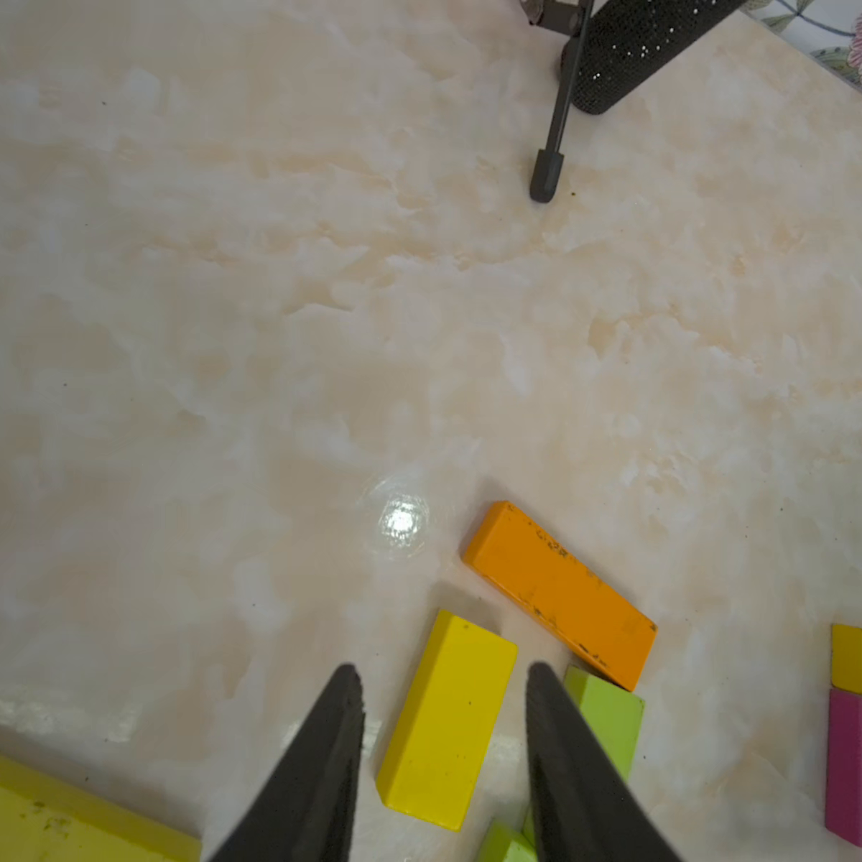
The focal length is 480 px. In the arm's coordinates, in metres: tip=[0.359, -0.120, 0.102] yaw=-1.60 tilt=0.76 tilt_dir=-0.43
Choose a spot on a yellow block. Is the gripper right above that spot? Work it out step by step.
Yellow block: at (431, 767)
Spot straight below the gripper: (361, 620)
Error right in the picture ≈ 0.022 m
Error up in the picture ≈ -0.043 m
Picture right, in the arm's axes = (cos(yaw), sin(yaw)) = (cos(-1.60), sin(-1.60)) = (-0.029, -1.000)
Picture up, in the arm's axes = (-sin(yaw), cos(yaw)) = (1.000, -0.029)
Move = error right * picture right + error up * picture up = 0.022 * (-0.029, -1.000) + (-0.043) * (1.000, -0.029) = (-0.044, -0.021) m
New position = tip + move = (0.359, -0.120) + (-0.044, -0.021) = (0.315, -0.141) m
Length of the move = sqrt((-0.044)^2 + (-0.021)^2) = 0.049 m
Lined up (within 0.02 m)? 0.049 >= 0.02, so no
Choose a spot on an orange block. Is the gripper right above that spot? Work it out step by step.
Orange block: at (512, 554)
Spot straight below the gripper: (361, 620)
Error right in the picture ≈ 0.055 m
Error up in the picture ≈ 0.022 m
Picture right, in the arm's axes = (cos(yaw), sin(yaw)) = (cos(-1.60), sin(-1.60)) = (-0.029, -1.000)
Picture up, in the arm's axes = (-sin(yaw), cos(yaw)) = (1.000, -0.029)
Move = error right * picture right + error up * picture up = 0.055 * (-0.029, -1.000) + 0.022 * (1.000, -0.029) = (0.020, -0.056) m
New position = tip + move = (0.359, -0.120) + (0.020, -0.056) = (0.379, -0.176) m
Length of the move = sqrt(0.020^2 + (-0.056)^2) = 0.059 m
Lined up (within 0.02 m)? 0.059 >= 0.02, so no
